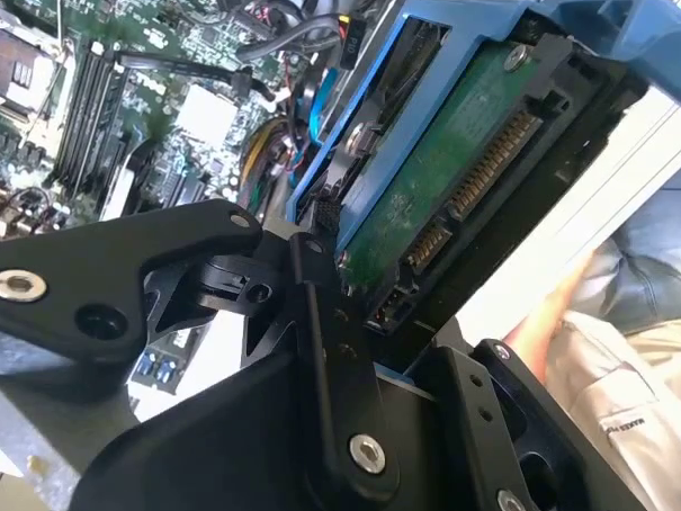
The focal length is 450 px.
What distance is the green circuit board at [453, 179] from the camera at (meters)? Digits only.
0.098
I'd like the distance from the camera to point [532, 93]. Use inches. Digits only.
3.3
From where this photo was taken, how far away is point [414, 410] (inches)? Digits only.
3.5
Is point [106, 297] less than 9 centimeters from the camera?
Yes.
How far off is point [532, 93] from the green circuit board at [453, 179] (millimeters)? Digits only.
23
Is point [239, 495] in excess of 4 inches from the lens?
No.
